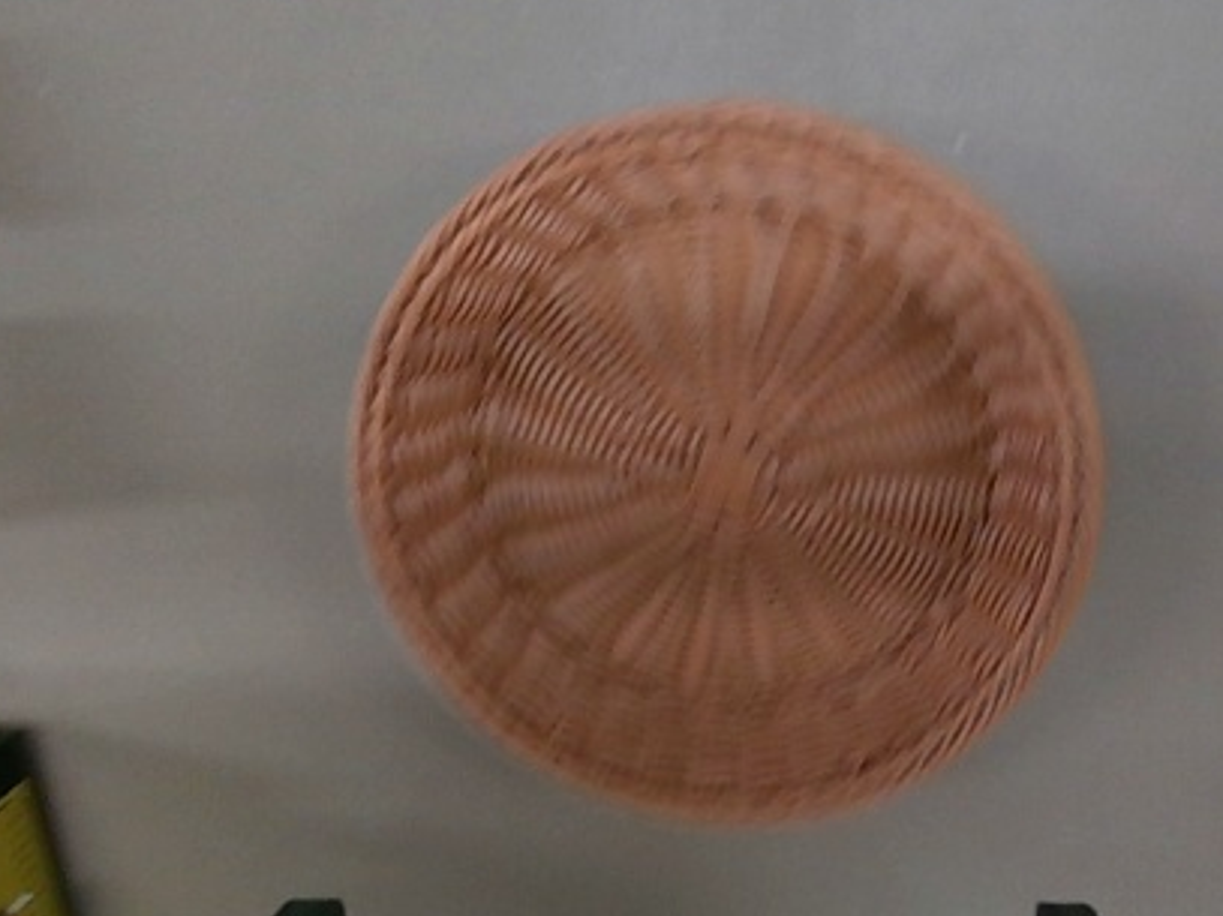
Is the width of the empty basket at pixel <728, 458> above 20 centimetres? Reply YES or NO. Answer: YES
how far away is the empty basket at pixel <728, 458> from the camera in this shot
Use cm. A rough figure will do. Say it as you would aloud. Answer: Forty-nine centimetres
